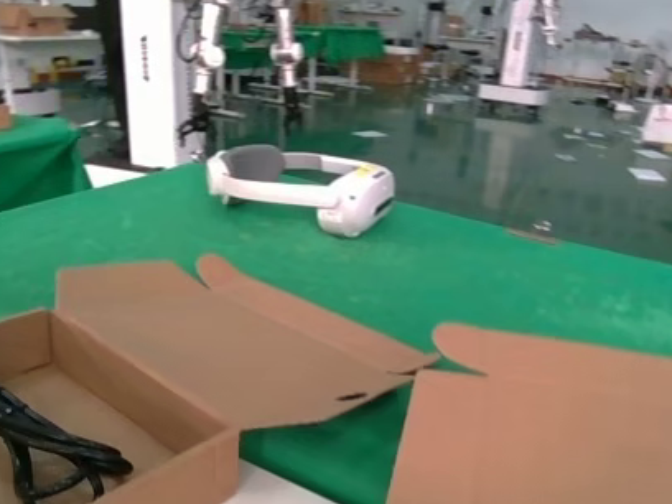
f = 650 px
Along the viewing direction, how far away is the spot at pixel (442, 37)? Roughly is fine. Answer in a sentence.

From the look of it, the spot at pixel (442, 37) is 19 ft from the camera.

From the camera's point of view, is the white headset at (303, 186) or the torn box at (149, 491) farther away? Answer in a sentence.

Comparing how far the torn box at (149, 491) and the white headset at (303, 186) are from the camera, the farther is the white headset.

Tell me the distance from the viewpoint to the spot at pixel (53, 124). Roughly is fine. Answer in a sentence.

Relative to the camera, the spot at pixel (53, 124) sits at a depth of 4 ft.

Checking: how far is the spot at pixel (267, 274) from my camera right now? Roughly is fine. Answer in a sentence.

The camera is separated from the spot at pixel (267, 274) by 2 ft.

Report the depth value at the spot at pixel (606, 226). Roughly is fine. Answer in a sentence.

In this image, the depth of the spot at pixel (606, 226) is roughly 9 ft.

